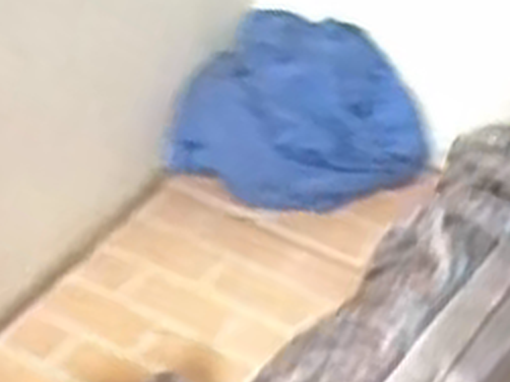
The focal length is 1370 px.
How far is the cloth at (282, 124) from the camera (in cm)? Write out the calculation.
Opposite edges: (166, 144), (430, 144)
Actual size ≈ 18.1 cm
Apparent size = 430 - 166 = 264 px
Distance = focal length · actual size / apparent size = 1370 · 18.1 / 264 = 93.9 cm
